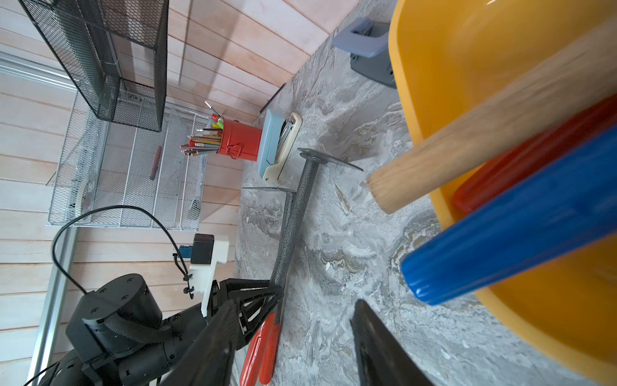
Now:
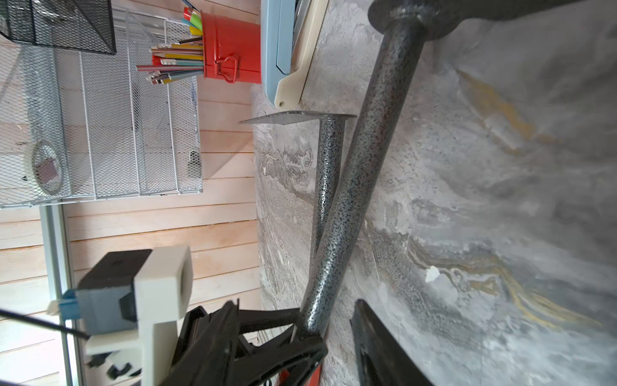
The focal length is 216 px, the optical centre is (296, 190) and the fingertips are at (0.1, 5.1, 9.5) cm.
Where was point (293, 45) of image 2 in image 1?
[277, 151]
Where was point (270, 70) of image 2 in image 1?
[262, 161]
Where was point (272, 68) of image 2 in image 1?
[264, 161]
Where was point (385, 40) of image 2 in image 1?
[305, 164]
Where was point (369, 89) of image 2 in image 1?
[300, 181]
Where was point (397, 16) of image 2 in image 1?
[308, 158]
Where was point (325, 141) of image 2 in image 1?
[288, 204]
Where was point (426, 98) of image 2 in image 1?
[327, 191]
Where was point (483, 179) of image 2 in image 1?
[340, 224]
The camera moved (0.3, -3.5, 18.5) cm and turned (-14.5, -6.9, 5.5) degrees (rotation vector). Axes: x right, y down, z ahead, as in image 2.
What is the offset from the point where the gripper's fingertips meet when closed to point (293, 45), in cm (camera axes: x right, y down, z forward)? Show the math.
In image 1: (277, 151)
Lens distortion: small, but non-square pixels can throw off triangulation
Estimated depth ≈ 24.8 cm
Right of the camera ≈ -0.3 cm
Down from the camera ≈ -15.5 cm
From the fingertips = (right, down, depth) - fingertips = (-0.3, -15.5, 24.8) - (0.1, 5.1, 9.5) = (-0.4, -20.6, 15.3) cm
Between the fingers? no
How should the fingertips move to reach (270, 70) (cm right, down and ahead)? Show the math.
In image 1: (262, 161)
Lens distortion: small, but non-square pixels can throw off triangulation
Estimated depth ≈ 26.1 cm
Right of the camera ≈ -3.1 cm
Down from the camera ≈ -13.5 cm
From the fingertips = (right, down, depth) - fingertips = (-3.1, -13.5, 26.1) - (0.1, 5.1, 9.5) = (-3.2, -18.6, 16.6) cm
Between the fingers? no
